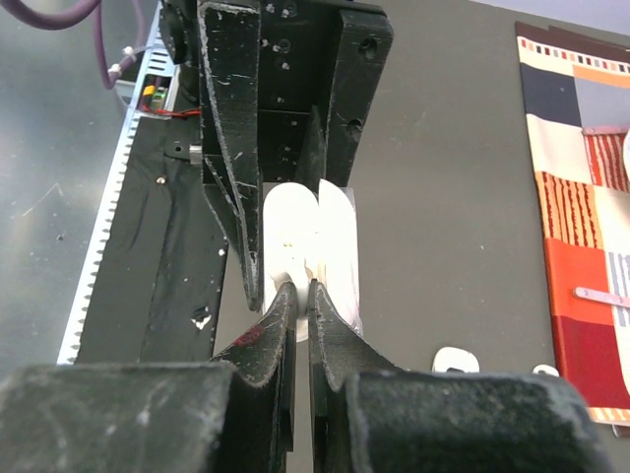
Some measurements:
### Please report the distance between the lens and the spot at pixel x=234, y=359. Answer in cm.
roughly 7.9 cm

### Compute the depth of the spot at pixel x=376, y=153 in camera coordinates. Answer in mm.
roughly 464 mm

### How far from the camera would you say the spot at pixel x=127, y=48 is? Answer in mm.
roughly 438 mm

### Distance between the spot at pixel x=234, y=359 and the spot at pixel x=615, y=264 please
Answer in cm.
roughly 54.7 cm

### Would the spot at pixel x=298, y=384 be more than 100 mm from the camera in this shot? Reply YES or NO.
NO

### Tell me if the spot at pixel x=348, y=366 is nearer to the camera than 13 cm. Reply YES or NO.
YES

